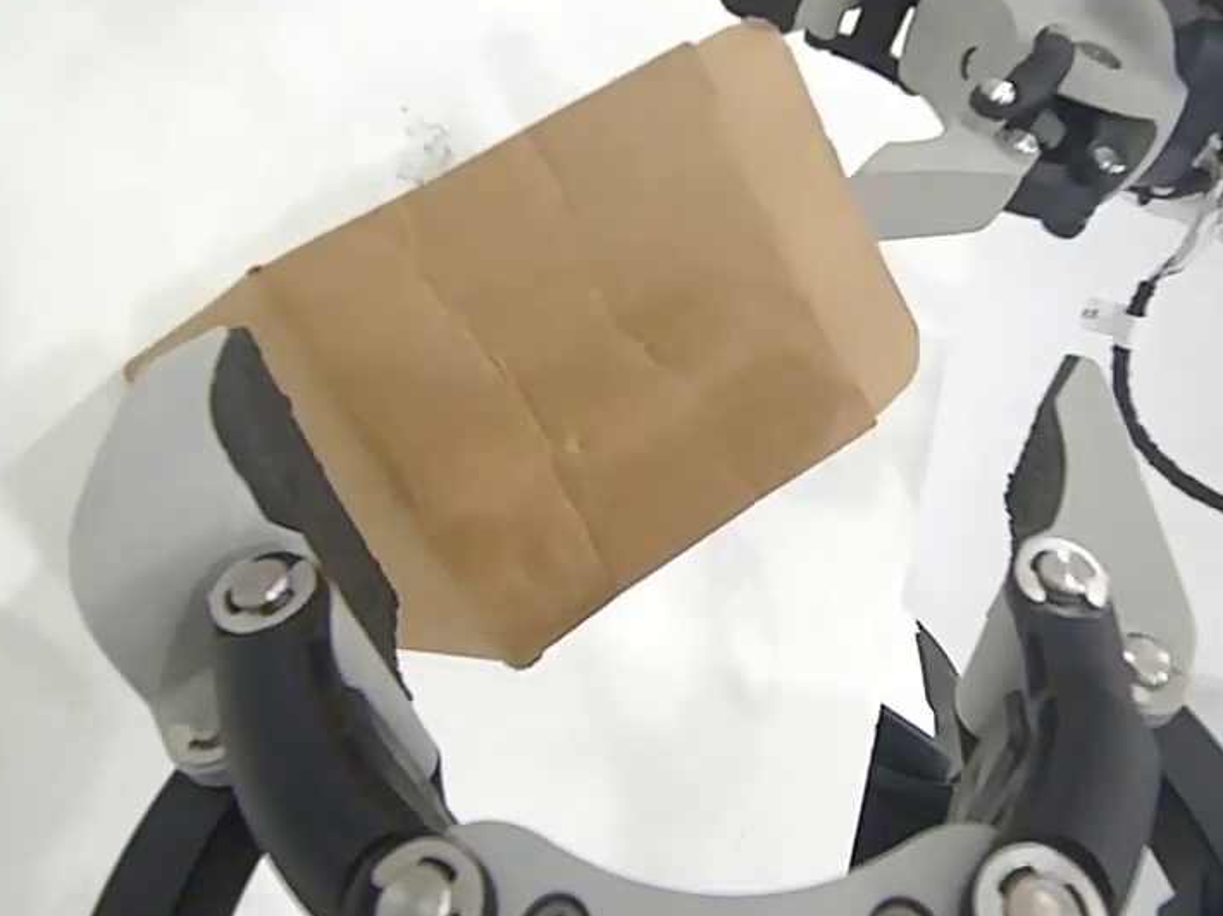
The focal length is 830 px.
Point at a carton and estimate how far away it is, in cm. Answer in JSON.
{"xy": [586, 365], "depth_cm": 13.6}
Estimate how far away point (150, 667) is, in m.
0.076
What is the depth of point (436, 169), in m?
0.241
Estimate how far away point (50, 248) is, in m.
0.167
